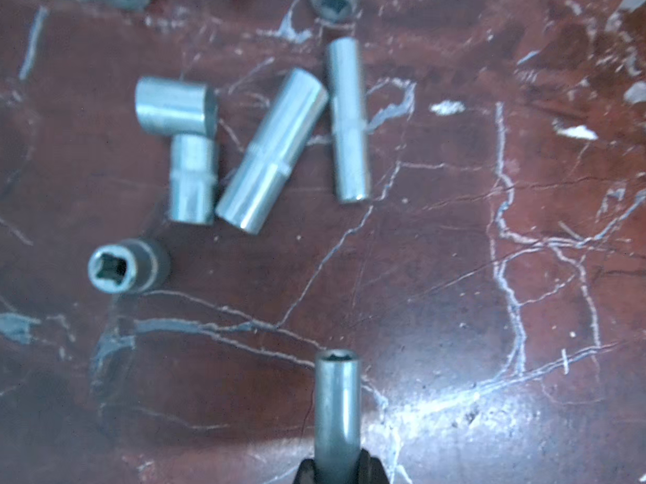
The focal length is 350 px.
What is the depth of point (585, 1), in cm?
12.4
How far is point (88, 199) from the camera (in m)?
0.115
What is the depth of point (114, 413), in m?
0.122
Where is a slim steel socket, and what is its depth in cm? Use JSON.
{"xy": [278, 143], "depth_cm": 10.7}
